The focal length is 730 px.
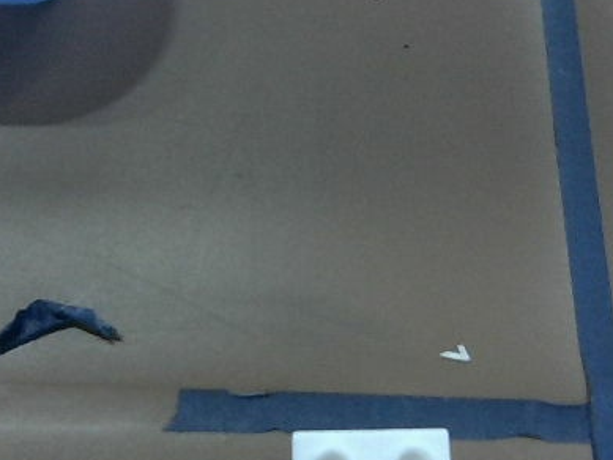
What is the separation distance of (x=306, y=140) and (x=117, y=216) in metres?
0.054

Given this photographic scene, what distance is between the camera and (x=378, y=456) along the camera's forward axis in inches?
5.62

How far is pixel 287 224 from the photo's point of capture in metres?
0.191

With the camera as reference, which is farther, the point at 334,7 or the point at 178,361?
the point at 334,7

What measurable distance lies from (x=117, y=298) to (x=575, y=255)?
4.67 inches

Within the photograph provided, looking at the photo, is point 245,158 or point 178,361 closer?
point 178,361

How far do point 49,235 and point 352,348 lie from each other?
8.3cm

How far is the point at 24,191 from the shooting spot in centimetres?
19.3

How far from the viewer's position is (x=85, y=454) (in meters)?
0.168

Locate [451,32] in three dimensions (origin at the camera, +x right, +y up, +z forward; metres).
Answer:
(0.043, 0.058, 0.216)

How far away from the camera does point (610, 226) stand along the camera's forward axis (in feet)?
0.634

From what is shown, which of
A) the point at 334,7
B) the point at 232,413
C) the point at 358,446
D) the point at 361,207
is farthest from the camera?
the point at 334,7

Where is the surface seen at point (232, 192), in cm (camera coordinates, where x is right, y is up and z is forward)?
(-2.0, 1.0, 19.4)

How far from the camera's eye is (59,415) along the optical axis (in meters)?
0.172

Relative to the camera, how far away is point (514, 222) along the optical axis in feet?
0.633

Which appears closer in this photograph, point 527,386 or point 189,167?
point 527,386

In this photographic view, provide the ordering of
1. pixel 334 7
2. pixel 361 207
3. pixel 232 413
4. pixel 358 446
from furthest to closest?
pixel 334 7 → pixel 361 207 → pixel 232 413 → pixel 358 446

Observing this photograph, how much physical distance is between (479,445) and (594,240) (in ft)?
0.208

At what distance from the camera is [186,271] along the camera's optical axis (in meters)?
0.186

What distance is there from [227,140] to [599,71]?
0.110m

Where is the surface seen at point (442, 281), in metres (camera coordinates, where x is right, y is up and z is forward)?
(0.035, -0.013, 0.186)

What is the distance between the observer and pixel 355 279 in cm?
18.6
